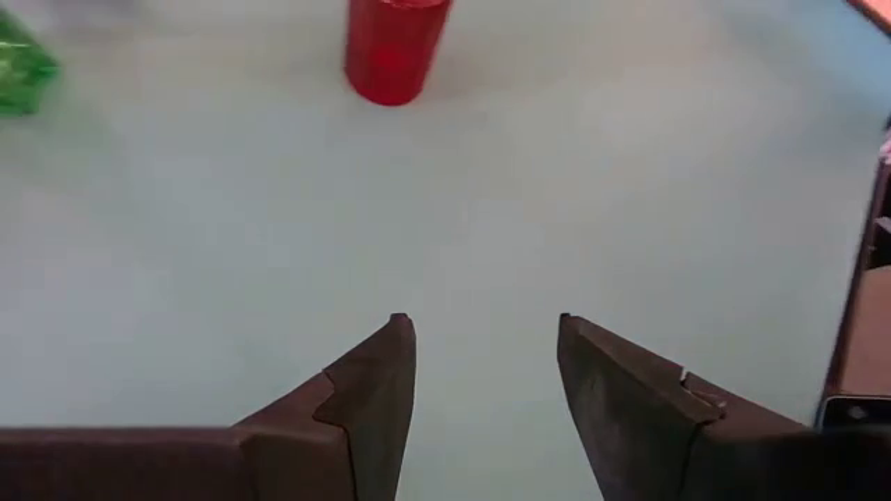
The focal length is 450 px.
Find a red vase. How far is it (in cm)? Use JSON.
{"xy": [394, 28], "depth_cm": 24.6}
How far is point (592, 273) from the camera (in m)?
0.314
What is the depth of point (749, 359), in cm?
32.7
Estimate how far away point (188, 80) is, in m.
0.278
